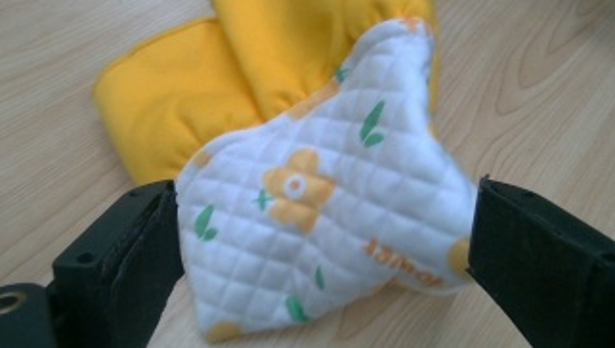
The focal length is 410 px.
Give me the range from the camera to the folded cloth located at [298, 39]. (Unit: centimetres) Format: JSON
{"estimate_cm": 17.6}
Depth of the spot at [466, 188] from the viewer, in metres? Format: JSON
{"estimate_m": 0.123}
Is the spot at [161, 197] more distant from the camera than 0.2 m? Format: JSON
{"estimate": false}
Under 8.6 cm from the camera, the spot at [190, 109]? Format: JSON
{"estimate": false}
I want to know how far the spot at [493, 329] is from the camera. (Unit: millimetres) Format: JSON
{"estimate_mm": 175}
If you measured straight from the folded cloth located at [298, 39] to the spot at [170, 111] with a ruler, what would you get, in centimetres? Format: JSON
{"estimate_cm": 6.3}
